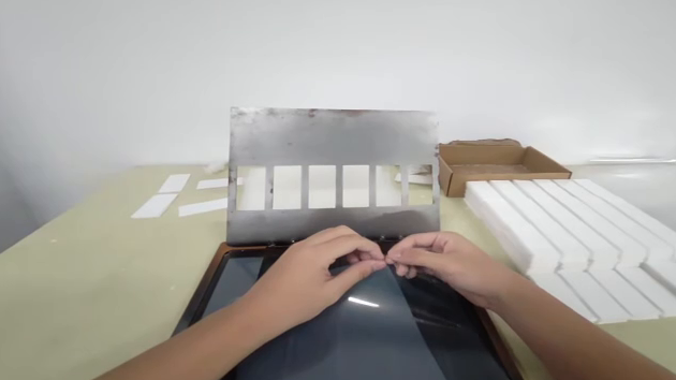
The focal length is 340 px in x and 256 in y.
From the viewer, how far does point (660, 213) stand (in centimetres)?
59.9

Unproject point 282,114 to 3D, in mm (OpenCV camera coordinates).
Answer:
(-76, -138, 466)

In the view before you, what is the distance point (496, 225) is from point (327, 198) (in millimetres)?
258

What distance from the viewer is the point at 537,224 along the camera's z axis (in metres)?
0.470

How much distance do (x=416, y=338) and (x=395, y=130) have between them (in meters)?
0.316

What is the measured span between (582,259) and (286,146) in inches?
17.10

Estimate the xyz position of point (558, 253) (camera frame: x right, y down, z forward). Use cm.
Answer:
(28.2, 11.0, 42.3)

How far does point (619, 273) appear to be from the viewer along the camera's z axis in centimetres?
41.2

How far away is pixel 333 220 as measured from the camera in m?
0.499

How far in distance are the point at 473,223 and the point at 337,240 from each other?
290 mm

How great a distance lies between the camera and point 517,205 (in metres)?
0.517

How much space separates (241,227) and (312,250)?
0.589 ft

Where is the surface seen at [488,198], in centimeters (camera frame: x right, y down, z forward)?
(24.7, 2.0, 54.3)

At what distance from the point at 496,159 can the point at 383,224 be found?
0.409 m

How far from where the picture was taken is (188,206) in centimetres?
62.6

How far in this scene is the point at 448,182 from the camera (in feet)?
1.998

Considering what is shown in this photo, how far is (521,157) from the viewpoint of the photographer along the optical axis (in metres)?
0.745

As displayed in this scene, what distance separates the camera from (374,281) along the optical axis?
1.308 feet
